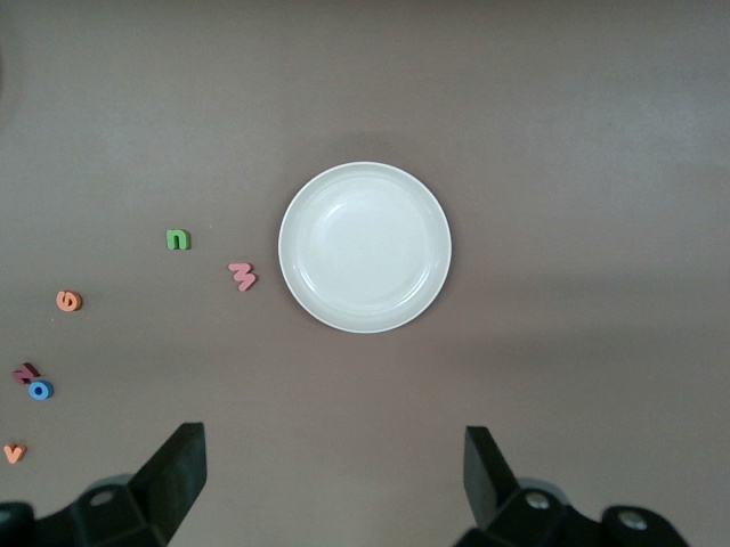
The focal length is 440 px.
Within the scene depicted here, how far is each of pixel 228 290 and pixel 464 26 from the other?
0.410m

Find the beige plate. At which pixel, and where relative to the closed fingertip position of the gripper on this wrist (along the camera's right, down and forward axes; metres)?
[365,246], offset (0.008, -0.094, 0.363)

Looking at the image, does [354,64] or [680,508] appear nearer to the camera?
[354,64]

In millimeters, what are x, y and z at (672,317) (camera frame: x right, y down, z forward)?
(374, 52, 537)

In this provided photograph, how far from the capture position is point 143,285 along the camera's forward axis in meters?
0.546

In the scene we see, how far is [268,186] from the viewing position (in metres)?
0.521

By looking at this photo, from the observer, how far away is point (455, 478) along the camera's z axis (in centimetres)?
58.1

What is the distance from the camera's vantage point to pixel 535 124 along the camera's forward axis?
1.649 feet

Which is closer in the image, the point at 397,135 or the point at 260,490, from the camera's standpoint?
the point at 397,135

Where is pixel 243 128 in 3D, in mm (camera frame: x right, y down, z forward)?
(-144, -171, 510)

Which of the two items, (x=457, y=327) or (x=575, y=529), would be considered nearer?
(x=575, y=529)

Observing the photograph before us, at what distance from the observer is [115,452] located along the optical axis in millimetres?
587

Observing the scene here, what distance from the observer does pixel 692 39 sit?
484 mm

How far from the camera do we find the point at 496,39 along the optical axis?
488mm

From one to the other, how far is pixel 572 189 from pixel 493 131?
0.378ft

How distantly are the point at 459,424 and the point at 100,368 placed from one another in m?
0.469

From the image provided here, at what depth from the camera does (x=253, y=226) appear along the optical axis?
0.530 m

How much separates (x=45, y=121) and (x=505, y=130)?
539 millimetres
